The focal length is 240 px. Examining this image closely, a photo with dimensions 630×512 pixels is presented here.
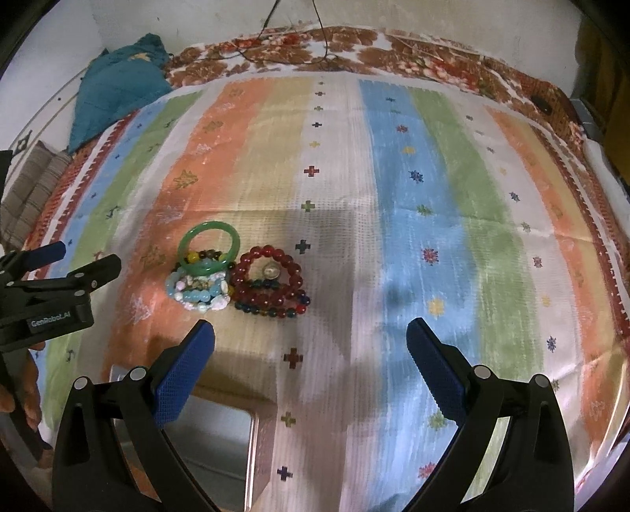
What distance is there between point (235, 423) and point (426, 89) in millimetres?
682

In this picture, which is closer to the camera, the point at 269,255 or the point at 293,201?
the point at 269,255

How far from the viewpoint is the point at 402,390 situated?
18.3 centimetres

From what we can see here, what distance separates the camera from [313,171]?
307 millimetres

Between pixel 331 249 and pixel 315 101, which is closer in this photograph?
pixel 331 249

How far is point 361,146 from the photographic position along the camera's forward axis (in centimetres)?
32.6

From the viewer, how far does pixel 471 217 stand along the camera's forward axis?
10.49 inches

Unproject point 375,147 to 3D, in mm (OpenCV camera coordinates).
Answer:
(91, -163, 325)

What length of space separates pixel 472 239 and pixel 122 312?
43.8cm

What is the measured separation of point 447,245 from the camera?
0.821 feet

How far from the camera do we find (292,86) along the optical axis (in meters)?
0.427

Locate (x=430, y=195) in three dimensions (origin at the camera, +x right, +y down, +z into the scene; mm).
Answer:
(150, -80, 281)

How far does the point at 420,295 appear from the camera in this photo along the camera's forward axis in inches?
8.93

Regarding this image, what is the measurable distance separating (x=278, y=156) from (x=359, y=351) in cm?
27.5

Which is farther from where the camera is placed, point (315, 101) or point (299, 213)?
point (315, 101)

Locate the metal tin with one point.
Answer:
[221, 445]

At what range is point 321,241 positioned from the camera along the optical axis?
258 mm

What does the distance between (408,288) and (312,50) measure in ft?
2.327
